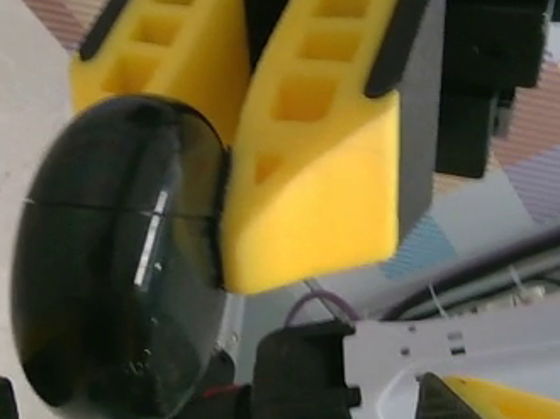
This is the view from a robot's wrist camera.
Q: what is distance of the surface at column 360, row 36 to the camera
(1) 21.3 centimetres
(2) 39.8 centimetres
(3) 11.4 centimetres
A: (3) 11.4 centimetres
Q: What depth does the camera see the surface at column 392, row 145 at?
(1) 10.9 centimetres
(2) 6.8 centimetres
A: (1) 10.9 centimetres
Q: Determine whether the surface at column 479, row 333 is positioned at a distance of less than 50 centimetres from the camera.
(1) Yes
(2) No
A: (1) Yes
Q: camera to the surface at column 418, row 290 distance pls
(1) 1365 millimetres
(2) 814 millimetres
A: (2) 814 millimetres
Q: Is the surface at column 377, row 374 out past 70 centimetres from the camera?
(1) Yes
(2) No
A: (2) No
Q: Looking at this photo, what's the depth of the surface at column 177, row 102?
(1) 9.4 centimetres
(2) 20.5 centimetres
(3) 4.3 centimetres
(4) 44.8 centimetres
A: (1) 9.4 centimetres
